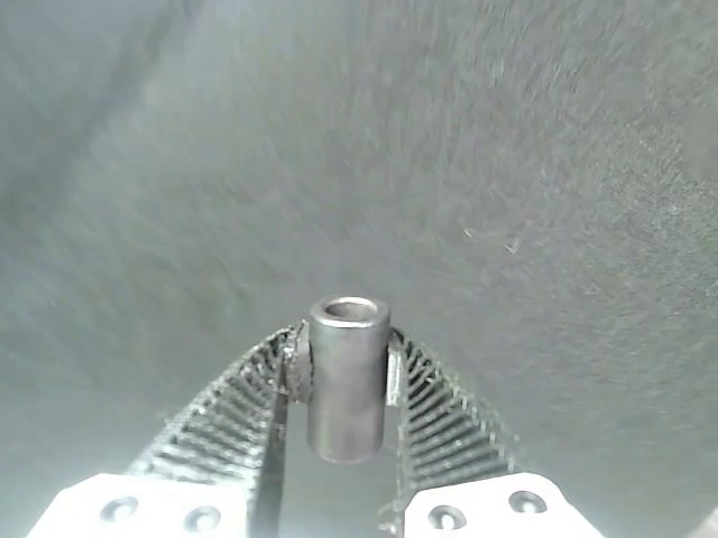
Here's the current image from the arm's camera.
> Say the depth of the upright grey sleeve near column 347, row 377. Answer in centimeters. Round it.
12 centimeters
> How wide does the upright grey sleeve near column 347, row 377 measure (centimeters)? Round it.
2 centimeters
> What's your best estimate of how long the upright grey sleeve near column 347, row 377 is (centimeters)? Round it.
4 centimeters
